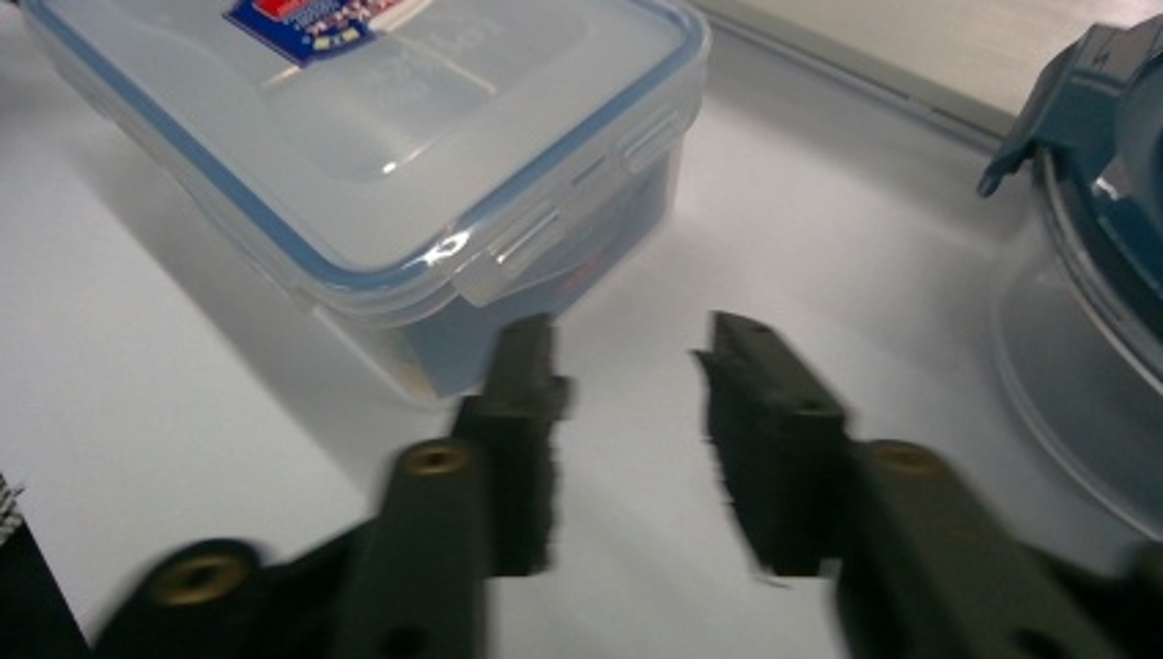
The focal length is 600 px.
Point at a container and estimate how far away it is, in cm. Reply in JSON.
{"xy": [1079, 273], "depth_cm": 11.6}
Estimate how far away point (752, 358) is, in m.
0.086
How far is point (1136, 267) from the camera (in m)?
0.108
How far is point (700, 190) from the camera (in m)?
0.218
